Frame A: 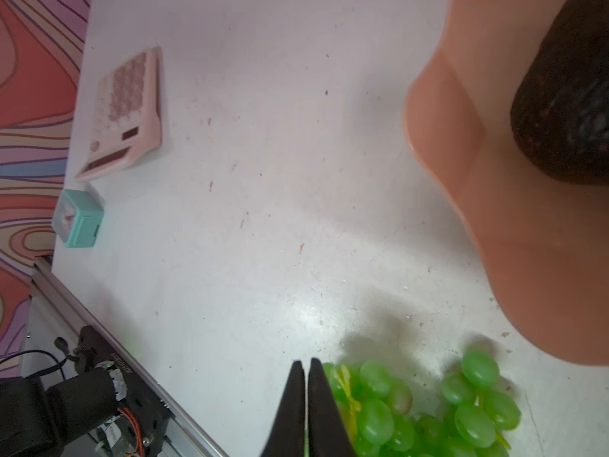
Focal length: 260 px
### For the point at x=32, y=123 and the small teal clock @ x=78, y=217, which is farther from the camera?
The point at x=32, y=123.

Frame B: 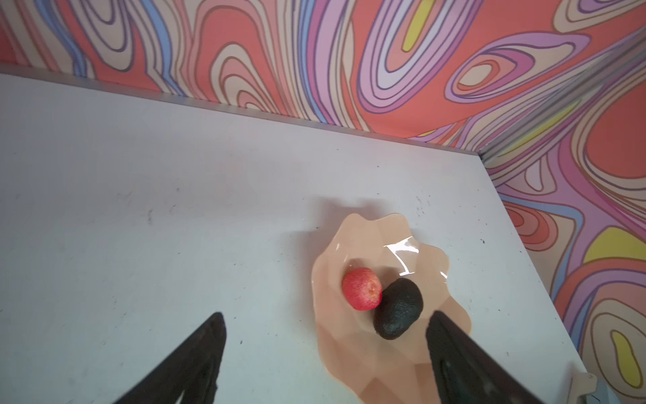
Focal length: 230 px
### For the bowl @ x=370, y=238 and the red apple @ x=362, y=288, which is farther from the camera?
The bowl.

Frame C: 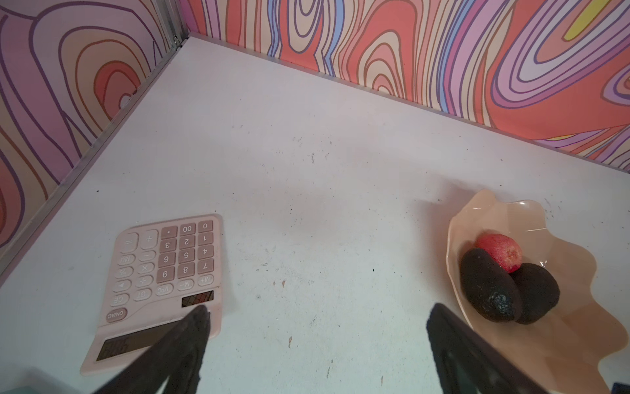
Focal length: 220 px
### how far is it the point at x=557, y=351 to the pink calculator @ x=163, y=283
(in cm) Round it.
Roughly 51 cm.

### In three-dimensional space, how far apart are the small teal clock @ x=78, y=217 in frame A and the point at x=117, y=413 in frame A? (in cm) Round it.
Roughly 24 cm.

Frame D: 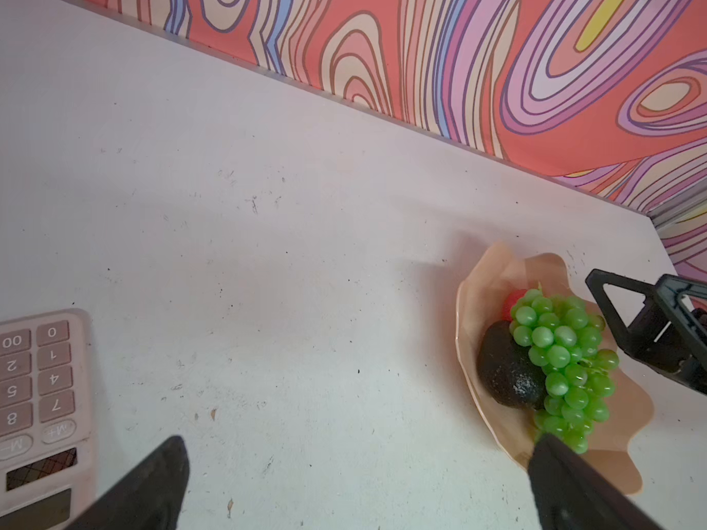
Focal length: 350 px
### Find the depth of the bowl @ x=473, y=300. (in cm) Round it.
Roughly 39 cm.

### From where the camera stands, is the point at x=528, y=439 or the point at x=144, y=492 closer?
The point at x=144, y=492.

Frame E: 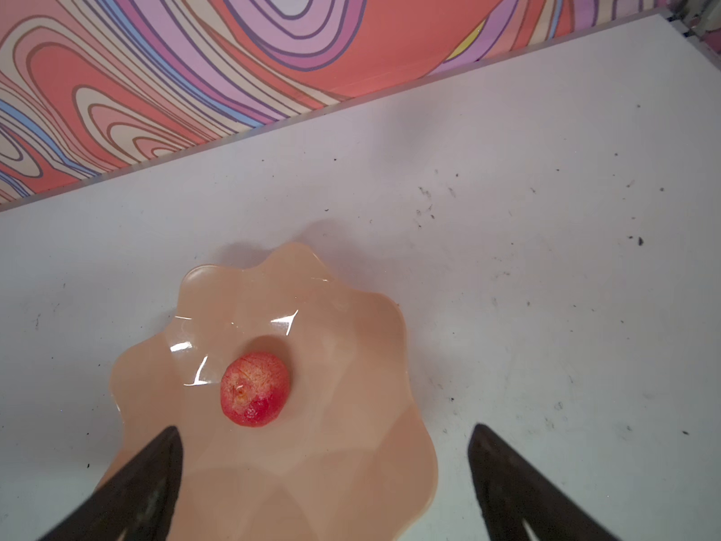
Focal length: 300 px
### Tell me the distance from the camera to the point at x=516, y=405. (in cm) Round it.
Roughly 25 cm.

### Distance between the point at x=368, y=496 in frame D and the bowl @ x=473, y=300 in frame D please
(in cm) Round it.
Roughly 21 cm.

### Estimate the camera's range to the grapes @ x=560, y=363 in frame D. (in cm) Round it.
Roughly 32 cm.

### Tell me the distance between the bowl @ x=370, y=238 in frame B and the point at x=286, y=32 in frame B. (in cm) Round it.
Roughly 35 cm.

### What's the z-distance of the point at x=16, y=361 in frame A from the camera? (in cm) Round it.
Roughly 50 cm.

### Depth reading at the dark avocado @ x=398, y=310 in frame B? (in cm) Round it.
Roughly 32 cm.

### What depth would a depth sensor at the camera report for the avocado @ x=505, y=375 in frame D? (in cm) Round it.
Roughly 34 cm.

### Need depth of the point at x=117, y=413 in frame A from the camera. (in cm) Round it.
Roughly 32 cm.

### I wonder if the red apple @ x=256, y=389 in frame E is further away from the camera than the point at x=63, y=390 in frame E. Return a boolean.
False

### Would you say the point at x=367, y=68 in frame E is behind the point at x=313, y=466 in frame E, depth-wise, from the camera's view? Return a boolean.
True

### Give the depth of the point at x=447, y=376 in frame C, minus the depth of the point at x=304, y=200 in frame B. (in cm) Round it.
-33 cm.

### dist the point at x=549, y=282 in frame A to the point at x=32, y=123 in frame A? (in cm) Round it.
Roughly 66 cm.

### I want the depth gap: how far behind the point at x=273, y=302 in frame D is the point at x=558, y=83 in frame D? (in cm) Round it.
Roughly 19 cm.

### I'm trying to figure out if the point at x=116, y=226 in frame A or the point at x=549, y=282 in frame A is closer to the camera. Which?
The point at x=549, y=282 in frame A.

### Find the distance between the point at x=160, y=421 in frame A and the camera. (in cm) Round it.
Roughly 29 cm.

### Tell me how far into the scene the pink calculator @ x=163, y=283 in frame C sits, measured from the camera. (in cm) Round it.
Roughly 25 cm.

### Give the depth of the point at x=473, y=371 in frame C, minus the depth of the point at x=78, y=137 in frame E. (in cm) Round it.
-33 cm.

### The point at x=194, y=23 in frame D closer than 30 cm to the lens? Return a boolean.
False

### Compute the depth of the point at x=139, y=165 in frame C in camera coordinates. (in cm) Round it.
Roughly 33 cm.

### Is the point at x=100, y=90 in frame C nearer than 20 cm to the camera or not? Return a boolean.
False

